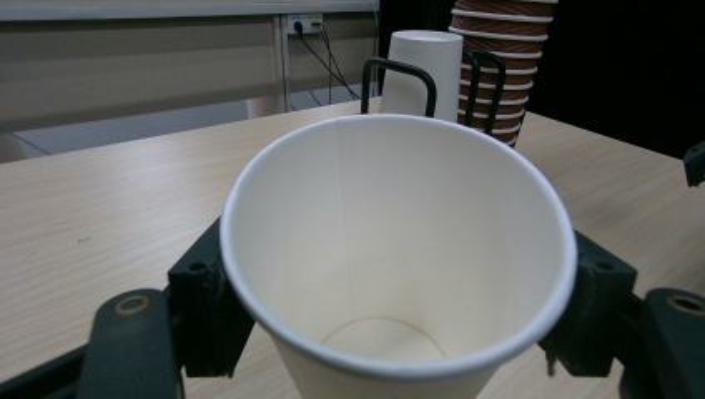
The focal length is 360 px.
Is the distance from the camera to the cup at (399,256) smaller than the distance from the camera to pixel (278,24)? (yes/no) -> Yes.
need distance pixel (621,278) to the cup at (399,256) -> 2.9 in.
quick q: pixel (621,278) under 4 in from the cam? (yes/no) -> Yes.
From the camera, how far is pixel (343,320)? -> 6.0 in.
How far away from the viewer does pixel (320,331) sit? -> 5.5 in.
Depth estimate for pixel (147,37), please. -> 54.1 in.
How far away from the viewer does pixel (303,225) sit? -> 4.1 in.
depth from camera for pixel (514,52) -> 12.4 in.
